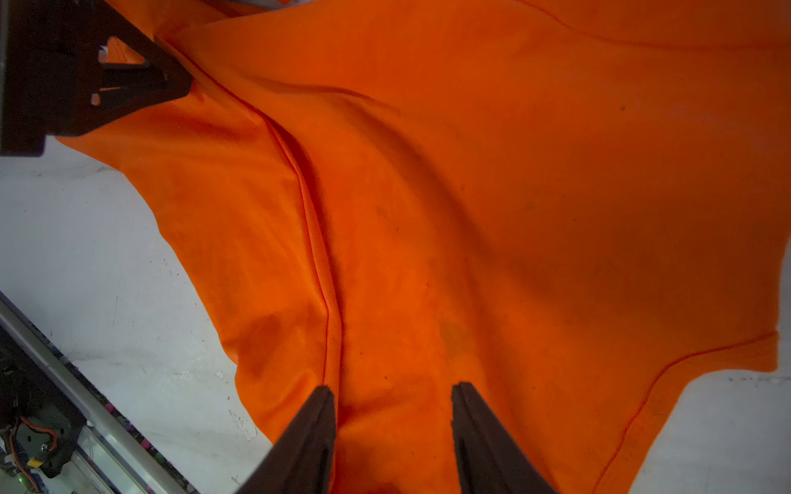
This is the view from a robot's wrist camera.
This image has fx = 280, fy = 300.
the orange t-shirt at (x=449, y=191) distance from lens ... 0.181 m.
sideways alignment to the orange t-shirt ... Right by 0.036 m.
Tool tip up/down in camera frame to the orange t-shirt ... Up.
